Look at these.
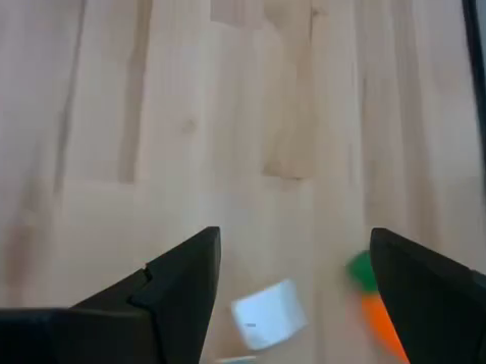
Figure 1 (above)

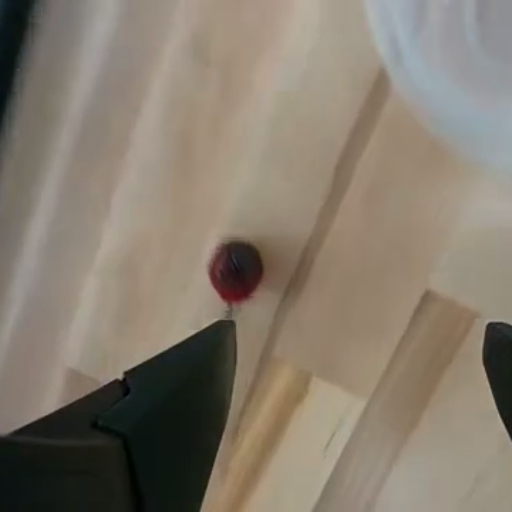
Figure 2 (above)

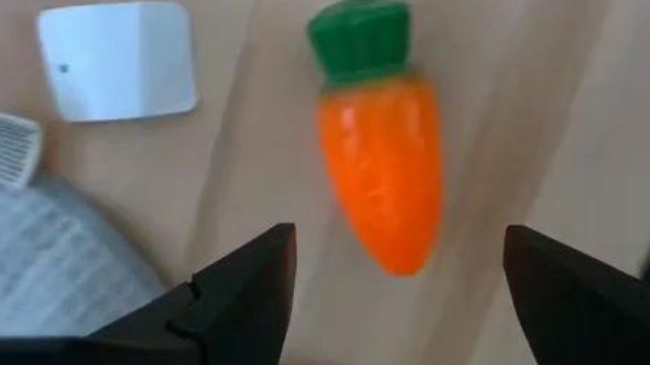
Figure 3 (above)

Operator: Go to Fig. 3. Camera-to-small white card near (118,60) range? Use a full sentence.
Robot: The estimated depth of the small white card near (118,60) from the camera is 14.8 centimetres.
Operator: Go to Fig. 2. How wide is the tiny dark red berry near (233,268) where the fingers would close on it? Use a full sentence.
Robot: The true width of the tiny dark red berry near (233,268) is 2.6 centimetres.
